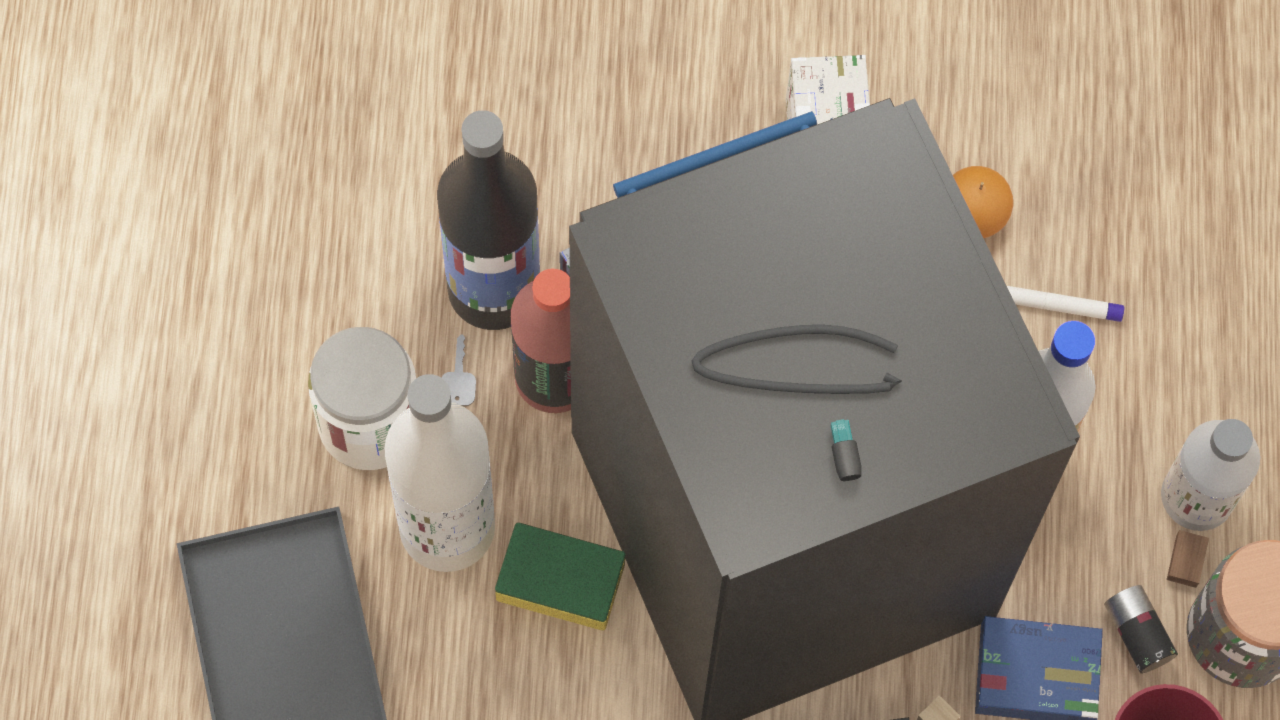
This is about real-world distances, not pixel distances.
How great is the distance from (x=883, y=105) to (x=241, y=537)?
65.0 centimetres

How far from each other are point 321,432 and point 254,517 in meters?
0.089

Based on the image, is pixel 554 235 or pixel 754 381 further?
pixel 554 235

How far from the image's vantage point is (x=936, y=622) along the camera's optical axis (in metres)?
2.291

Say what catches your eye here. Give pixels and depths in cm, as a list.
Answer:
- box (1038,670): 231.9 cm
- key (461,379): 242.3 cm

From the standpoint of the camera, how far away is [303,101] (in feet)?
8.239

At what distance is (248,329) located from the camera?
7.998 feet

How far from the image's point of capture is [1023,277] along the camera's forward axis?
246.6 centimetres

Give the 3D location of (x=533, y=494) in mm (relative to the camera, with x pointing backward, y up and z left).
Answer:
(-2392, -107, 85)

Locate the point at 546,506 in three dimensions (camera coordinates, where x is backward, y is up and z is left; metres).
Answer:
(-2.389, -0.116, 0.074)

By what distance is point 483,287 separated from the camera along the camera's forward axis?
2357mm

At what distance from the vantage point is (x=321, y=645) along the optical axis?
2.342 m

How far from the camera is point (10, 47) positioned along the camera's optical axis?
252.4cm

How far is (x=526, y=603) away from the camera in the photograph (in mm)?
2340

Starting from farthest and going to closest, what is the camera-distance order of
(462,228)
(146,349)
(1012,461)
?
(146,349), (462,228), (1012,461)

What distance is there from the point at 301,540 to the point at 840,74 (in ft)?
1.883

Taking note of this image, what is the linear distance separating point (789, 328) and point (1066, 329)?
0.978 feet

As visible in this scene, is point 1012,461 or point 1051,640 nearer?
point 1012,461
